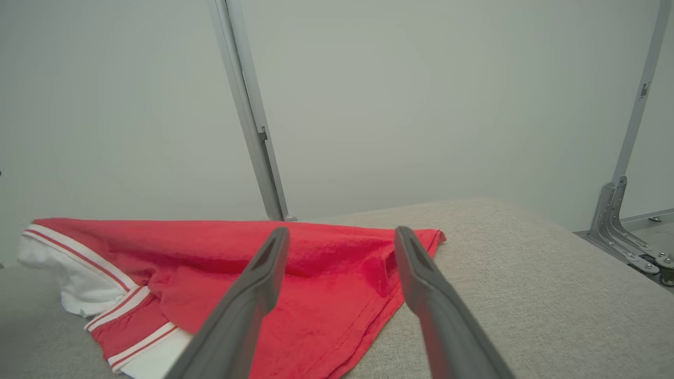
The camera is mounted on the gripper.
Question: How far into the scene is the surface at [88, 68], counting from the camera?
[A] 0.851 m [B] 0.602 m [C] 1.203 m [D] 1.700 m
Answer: B

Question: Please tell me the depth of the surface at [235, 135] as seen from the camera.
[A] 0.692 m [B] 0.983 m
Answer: A

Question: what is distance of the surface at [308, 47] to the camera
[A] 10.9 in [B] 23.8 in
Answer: B

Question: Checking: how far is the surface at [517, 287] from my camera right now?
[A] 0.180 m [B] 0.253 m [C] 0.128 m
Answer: B

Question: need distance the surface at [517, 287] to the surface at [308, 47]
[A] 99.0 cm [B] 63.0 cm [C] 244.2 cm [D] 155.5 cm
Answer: B

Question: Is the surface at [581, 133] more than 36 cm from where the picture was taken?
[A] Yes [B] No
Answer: A

